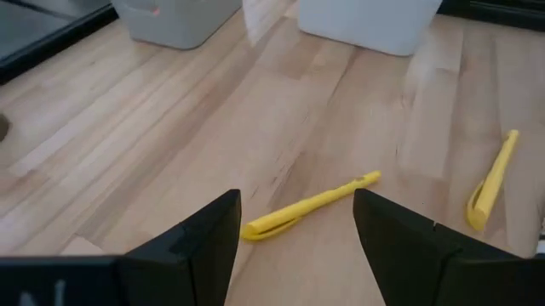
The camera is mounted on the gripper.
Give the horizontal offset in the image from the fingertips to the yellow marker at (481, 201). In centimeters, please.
16.7cm right
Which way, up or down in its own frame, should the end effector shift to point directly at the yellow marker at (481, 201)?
down
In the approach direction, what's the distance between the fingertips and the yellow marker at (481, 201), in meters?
0.111m
